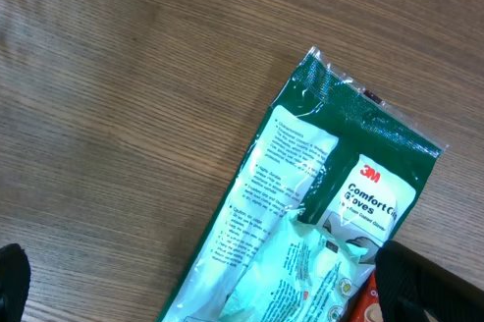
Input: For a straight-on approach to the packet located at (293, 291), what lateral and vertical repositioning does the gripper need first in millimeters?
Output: 53 mm to the right and 95 mm down
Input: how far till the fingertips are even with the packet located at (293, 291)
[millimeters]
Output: 68 mm
